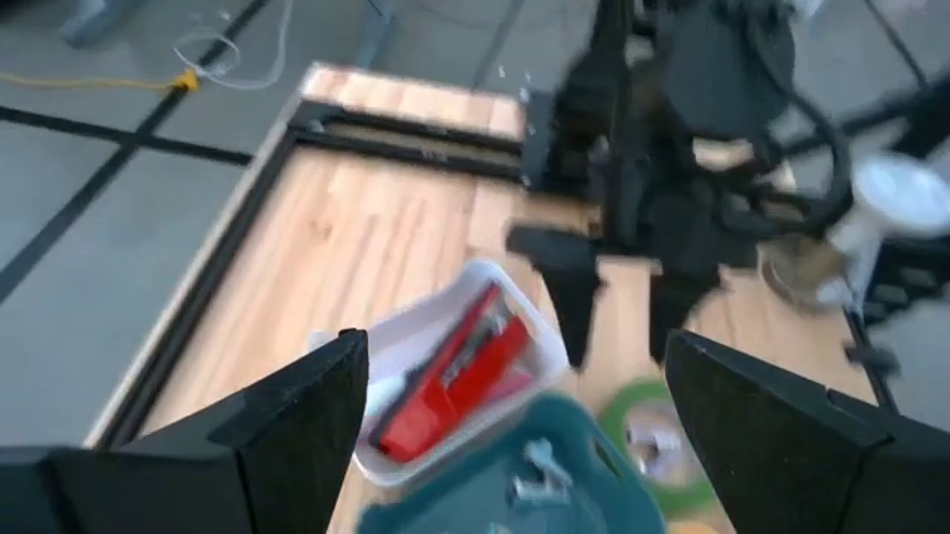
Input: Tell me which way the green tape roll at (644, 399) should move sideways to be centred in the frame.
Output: left
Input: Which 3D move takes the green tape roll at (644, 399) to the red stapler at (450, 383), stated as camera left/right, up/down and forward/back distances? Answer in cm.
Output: left 18.7, up 3.2 and back 6.6
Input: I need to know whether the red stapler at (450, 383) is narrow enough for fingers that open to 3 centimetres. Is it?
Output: No.
